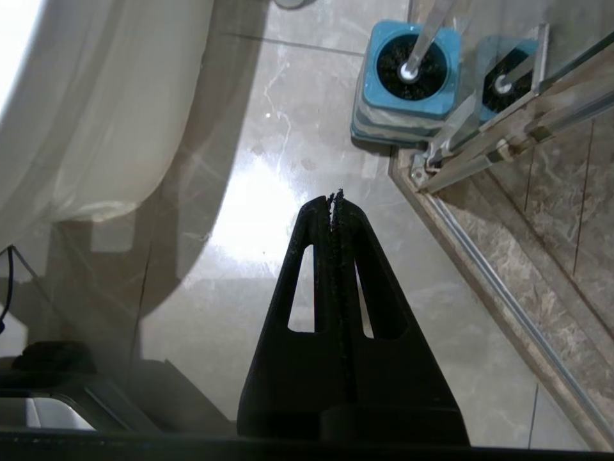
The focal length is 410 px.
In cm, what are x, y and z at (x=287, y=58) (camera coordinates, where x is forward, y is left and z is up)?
(63.3, 3.2, 26.5)

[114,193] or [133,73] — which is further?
[114,193]

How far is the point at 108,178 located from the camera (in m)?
0.495

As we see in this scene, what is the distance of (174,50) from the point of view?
527 mm

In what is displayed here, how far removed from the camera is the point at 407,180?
58.4 centimetres

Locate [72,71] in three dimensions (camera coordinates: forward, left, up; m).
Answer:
(0.263, 0.156, 0.105)

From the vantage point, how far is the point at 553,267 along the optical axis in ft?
1.928

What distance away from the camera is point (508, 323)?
1.882 feet

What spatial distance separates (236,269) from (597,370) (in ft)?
1.692

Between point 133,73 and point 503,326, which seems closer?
point 133,73

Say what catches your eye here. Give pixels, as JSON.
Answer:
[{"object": "glass shower door", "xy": [517, 134]}]

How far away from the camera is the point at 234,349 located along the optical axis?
1.982 feet

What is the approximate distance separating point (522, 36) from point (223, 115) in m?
0.420

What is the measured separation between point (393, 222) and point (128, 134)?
0.382m

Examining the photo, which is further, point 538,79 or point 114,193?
point 114,193

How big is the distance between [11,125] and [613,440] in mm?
731

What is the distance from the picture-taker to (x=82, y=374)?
1.371 feet

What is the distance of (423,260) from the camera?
0.611m
